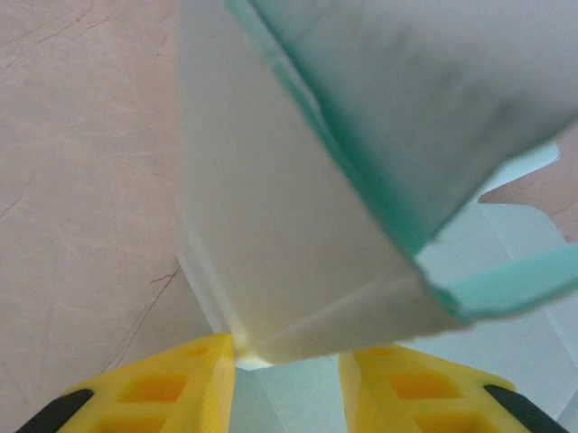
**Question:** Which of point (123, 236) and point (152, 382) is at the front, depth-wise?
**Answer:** Point (152, 382)

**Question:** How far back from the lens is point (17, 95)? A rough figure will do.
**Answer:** 120 millimetres

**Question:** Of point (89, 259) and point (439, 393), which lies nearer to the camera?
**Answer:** Point (439, 393)

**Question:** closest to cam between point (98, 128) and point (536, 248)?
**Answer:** Point (98, 128)

